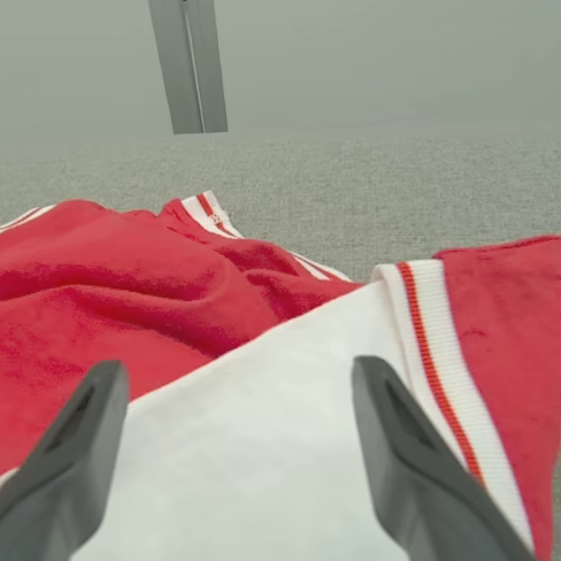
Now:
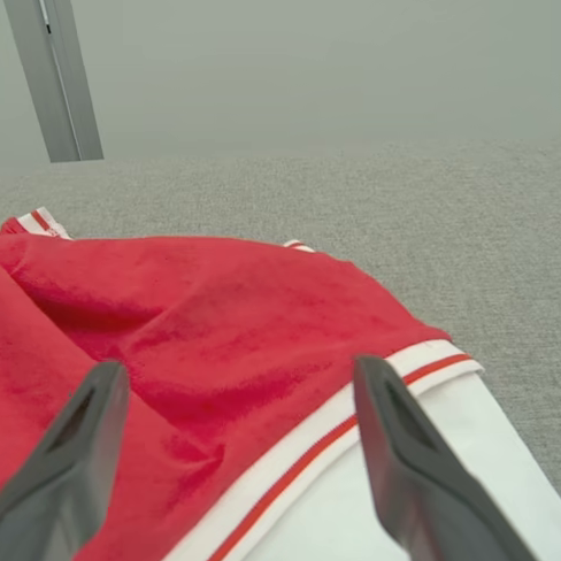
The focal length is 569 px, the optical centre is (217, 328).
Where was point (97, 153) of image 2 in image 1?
[221, 125]
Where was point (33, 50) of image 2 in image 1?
[165, 15]
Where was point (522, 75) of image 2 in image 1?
out of view
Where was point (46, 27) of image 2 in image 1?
out of view
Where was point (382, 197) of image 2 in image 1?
out of view
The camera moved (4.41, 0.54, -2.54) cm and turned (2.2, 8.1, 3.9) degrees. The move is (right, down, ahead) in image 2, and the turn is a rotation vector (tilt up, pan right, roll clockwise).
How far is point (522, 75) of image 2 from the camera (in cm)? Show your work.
In image 1: out of view, so can't triangulate
Depth ≈ 65.6 cm
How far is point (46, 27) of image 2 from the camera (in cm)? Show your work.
In image 1: out of view, so can't triangulate
Depth ≈ 64.5 cm
